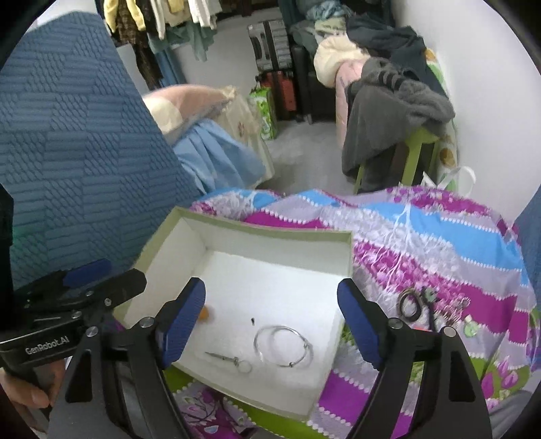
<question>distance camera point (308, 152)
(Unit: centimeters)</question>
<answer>118.4 cm.</answer>
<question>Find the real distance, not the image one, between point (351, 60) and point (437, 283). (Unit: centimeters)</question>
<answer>95.7 cm.</answer>
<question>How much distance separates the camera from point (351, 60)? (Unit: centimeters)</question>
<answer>66.8 cm.</answer>
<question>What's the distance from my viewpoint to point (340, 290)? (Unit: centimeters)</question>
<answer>10.5 cm.</answer>
